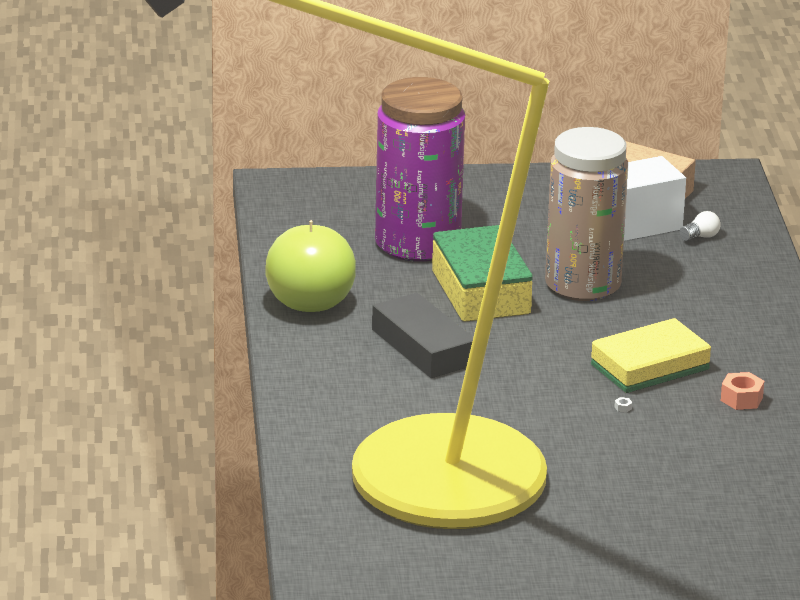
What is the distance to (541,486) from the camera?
2.655 meters

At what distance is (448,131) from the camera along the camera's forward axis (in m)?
2.944

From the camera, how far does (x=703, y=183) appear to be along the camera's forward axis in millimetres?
3154

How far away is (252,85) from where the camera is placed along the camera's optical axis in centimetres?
339.0

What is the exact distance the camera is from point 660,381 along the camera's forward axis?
9.264 ft

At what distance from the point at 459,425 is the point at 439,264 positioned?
0.336m

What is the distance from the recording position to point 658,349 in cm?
282.8

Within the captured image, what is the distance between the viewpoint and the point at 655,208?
304.5 cm

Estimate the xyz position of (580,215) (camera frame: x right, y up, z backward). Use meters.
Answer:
(0.158, 0.074, -2.901)

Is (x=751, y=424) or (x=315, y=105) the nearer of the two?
(x=751, y=424)

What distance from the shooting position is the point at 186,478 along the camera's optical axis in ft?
13.734

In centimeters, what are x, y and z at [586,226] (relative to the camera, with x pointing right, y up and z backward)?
(16.4, 6.5, -290.5)

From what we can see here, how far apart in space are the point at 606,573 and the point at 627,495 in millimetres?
115

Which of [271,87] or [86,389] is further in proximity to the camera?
[86,389]

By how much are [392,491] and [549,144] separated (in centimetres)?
89.2

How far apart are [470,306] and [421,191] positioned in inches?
5.00

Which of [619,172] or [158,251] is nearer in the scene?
[619,172]
